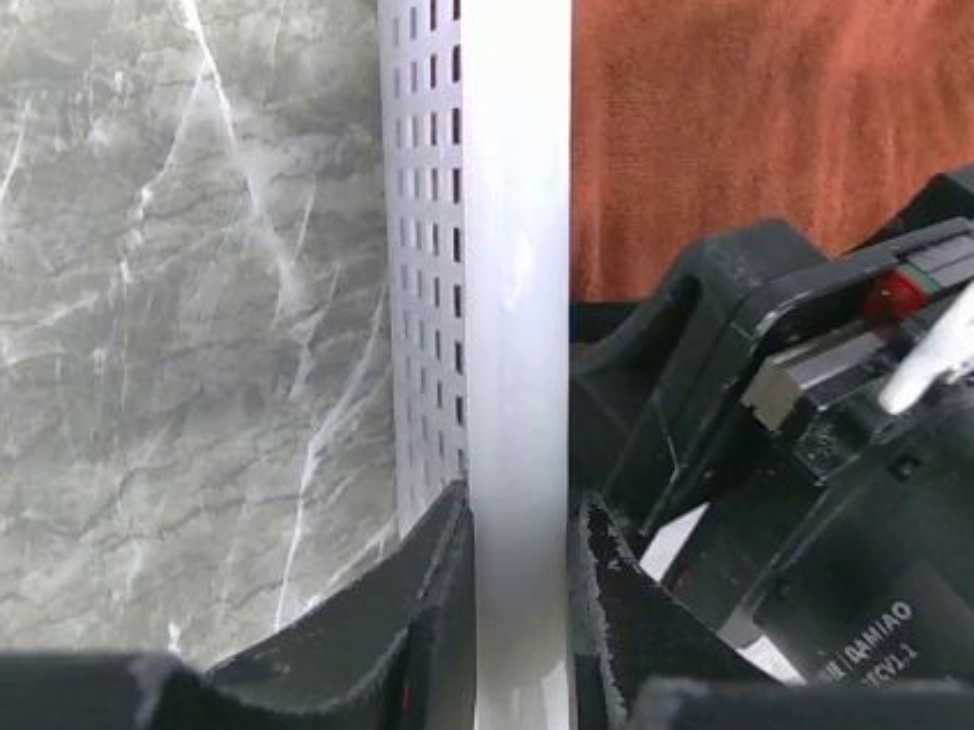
[request] I need to line up with the rust-brown towel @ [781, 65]. How far sideways, in centimeters?
[reply] right 6.9 centimetres
[request] how much further does the gripper need to advance to be level with the rust-brown towel
I need it in centimeters.
[reply] 17.1 centimetres
